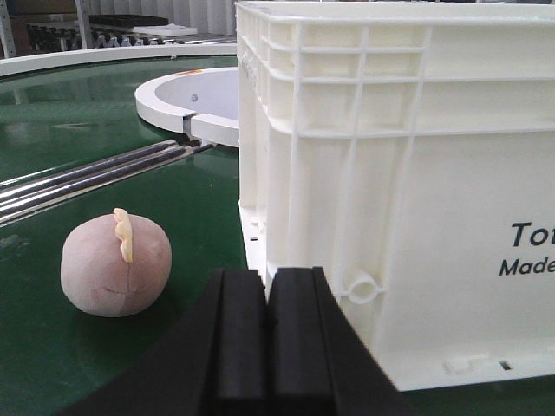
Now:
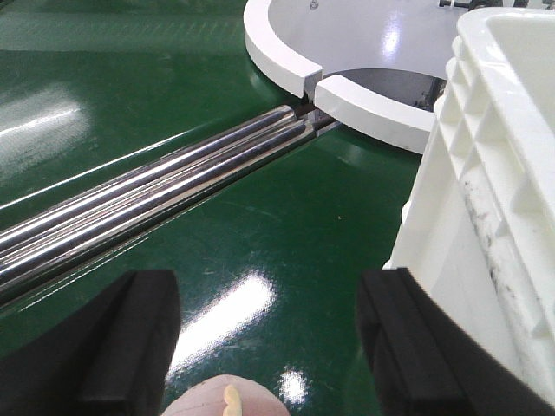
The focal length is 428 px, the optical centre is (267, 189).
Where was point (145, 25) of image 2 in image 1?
[50, 108]
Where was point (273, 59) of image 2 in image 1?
[158, 110]
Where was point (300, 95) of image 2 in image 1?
[181, 131]
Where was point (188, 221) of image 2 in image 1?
[88, 197]
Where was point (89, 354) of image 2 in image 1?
on the gripper
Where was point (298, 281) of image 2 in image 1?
[179, 216]
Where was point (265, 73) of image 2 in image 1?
[153, 123]
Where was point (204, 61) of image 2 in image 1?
[102, 122]
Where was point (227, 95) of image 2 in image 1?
[122, 138]
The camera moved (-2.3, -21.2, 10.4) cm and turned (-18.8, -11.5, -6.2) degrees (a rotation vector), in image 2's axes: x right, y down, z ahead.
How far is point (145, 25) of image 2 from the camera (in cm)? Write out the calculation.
In image 1: (50, 108)
Lens distortion: small
Corrected for the turn = (50, 108) rotated by (18.8, 11.5, 6.2) degrees = (147, -61)
Disparity in y = -61 - 25 = -86 px
Pixels from centre = -61 - 189 = -250 px
Depth = (focal length * move down - pixels from centre * move ahead) / disparity = (428 * (-21.2) - (-250) * 10.4) / (-86) = (-9073.6 - (-2600)) / (-86) = -6473.6 / (-86) = 75.3 cm
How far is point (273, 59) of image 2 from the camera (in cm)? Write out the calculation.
In image 1: (158, 110)
Lens distortion: small
Corrected for the turn = (158, 110) rotated by (18.8, 11.5, 6.2) degrees = (257, -54)
Disparity in y = -54 - 59 = -113 px
Pixels from centre = -54 - 189 = -243 px
Depth = (focal length * move down - pixels from centre * move ahead) / disparity = (428 * (-21.2) - (-243) * 10.4) / (-113) = (-9073.6 - (-2527.2)) / (-113) = -6546.4 / (-113) = 57.9 cm
